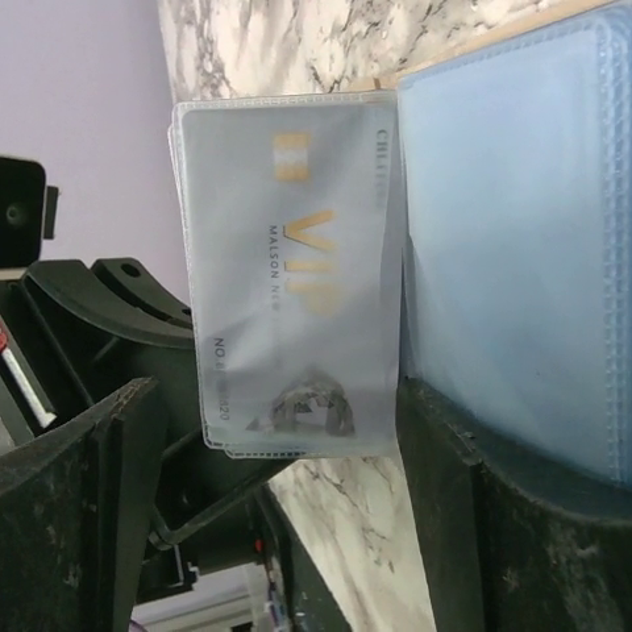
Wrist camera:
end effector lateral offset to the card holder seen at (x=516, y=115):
right 1.5 inches
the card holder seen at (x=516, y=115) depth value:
3.5 inches
